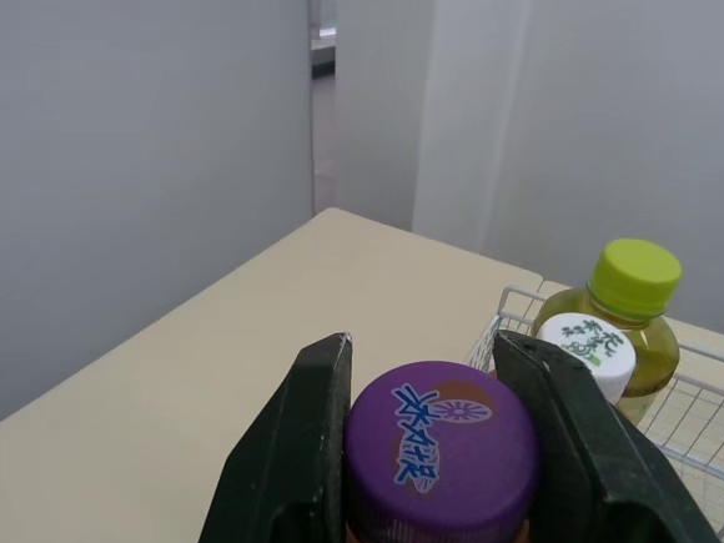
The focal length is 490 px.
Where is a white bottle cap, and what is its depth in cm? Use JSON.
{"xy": [588, 337], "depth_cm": 15.8}
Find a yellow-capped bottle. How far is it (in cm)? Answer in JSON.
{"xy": [635, 275], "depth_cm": 19.1}
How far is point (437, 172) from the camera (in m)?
0.941
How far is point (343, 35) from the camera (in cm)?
83.3
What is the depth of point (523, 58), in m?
1.022
